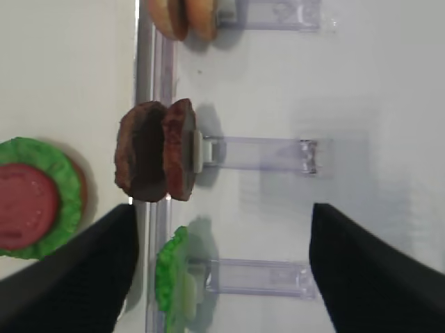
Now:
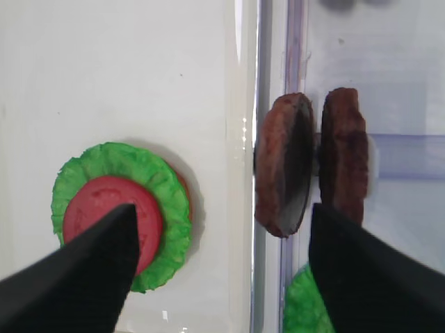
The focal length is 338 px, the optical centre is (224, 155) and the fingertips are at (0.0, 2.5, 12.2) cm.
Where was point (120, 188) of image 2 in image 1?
[24, 173]
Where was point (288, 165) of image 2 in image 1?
[138, 146]
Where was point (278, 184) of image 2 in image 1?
[128, 157]
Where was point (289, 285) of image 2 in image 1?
[160, 251]
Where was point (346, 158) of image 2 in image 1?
[167, 137]
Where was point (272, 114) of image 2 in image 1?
[129, 112]
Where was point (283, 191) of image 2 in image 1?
[133, 163]
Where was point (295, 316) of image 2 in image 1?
[164, 277]
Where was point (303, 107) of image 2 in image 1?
[158, 111]
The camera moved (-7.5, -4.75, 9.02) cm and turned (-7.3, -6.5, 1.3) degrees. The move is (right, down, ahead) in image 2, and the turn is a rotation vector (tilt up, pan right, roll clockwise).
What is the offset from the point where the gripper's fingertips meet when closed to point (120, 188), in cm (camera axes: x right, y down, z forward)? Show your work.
Match in image 1: (24, 173)
Lens distortion: small
With the camera's turn undone = (24, 173) rotated by (7.3, 6.5, -1.3) degrees = (73, 134)
Disparity in y = 134 - 188 = -54 px
Pixels from centre = 134 - 155 = -21 px
Depth = (focal length * move down - pixels from centre * move ahead) / disparity = (338 * (-4.75) - (-21) * 9.02) / (-54) = (-1605.5 - (-189.42)) / (-54) = -1416.08 / (-54) = 26.2 cm
Right of the camera = (x - centre x) * depth / focal length = (120 - 224) * 26.2 / 338 = -8.1 cm
Down from the camera = (y - centre y) * depth / focal length = (188 - 155) * 26.2 / 338 = 2.6 cm
Offset = (right, down, depth) - fingertips = (-8.1, 2.6, 26.2) - (0.0, 2.5, 12.2) = (-8.1, 0.1, 14.0) cm
Would closing now pinch that exact spot? no
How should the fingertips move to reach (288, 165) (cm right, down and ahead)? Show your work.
Match in image 1: (138, 146)
Lens distortion: small
With the camera's turn undone = (138, 146) rotated by (7.3, 6.5, -1.3) degrees = (177, 105)
Disparity in x = 177 - 288 = -111 px
Pixels from centre = 177 - 224 = -47 px
Depth = (focal length * move right - pixels from centre * move ahead) / disparity = (338 * (-7.5) - (-47) * 9.02) / (-111) = (-2535 - (-423.94)) / (-111) = -2111.06 / (-111) = 19.0 cm
Right of the camera = (x - centre x) * depth / focal length = (288 - 224) * 19.0 / 338 = 3.6 cm
Down from the camera = (y - centre y) * depth / focal length = (165 - 155) * 19.0 / 338 = 0.6 cm
Offset = (right, down, depth) - fingertips = (3.6, 0.6, 19.0) - (0.0, 2.5, 12.2) = (3.6, -1.9, 6.8) cm
Would closing now pinch that exact spot? no
